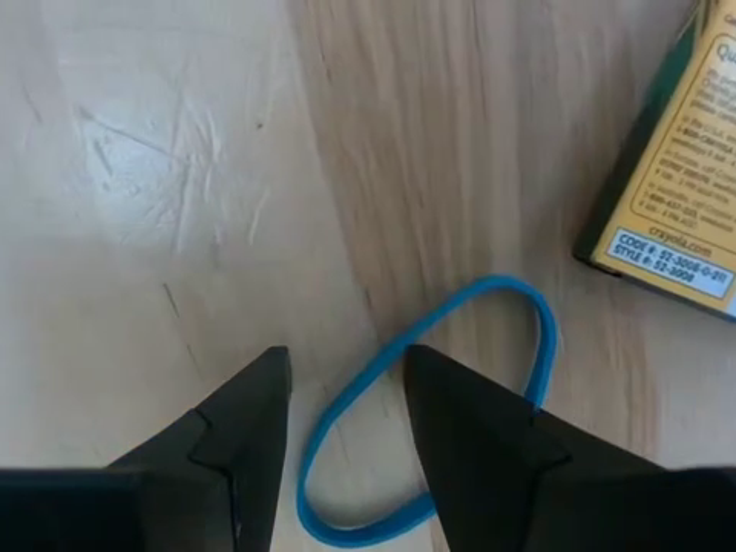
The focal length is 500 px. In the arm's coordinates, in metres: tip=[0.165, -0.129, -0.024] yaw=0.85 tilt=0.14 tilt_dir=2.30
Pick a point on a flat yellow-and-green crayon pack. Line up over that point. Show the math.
Flat yellow-and-green crayon pack: at (719, 169)
Where the gripper would land: (352, 367)
Gap right in the image ≈ 0.060 m
Gap up in the image ≈ 0.042 m
Image right, in the arm's axes = (cos(yaw), sin(yaw)) = (cos(0.85), sin(0.85)) = (0.660, 0.751)
Image up, in the arm's axes = (-sin(yaw), cos(yaw)) = (-0.751, 0.660)
Move = gap right × image right + gap up × image up = 0.060 × (0.660, 0.751) + 0.042 × (-0.751, 0.660) = (0.008, 0.073) m
New position = tip + move = (0.165, -0.129) + (0.008, 0.073) = (0.173, -0.056) m
Distance to move = √(0.008² + 0.073²) = 0.073 m
Lined up to begin with (within 0.02 m)? 0.073 ≥ 0.02, so no
